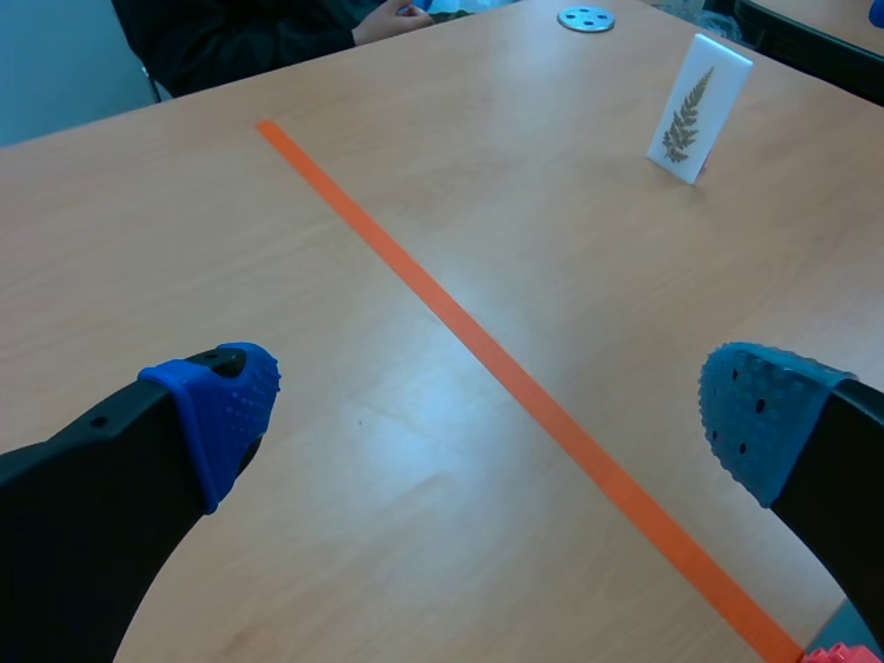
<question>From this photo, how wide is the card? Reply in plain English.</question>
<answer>About 5.5 centimeters.</answer>
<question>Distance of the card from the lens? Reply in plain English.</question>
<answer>It's 46.9 centimeters away.</answer>
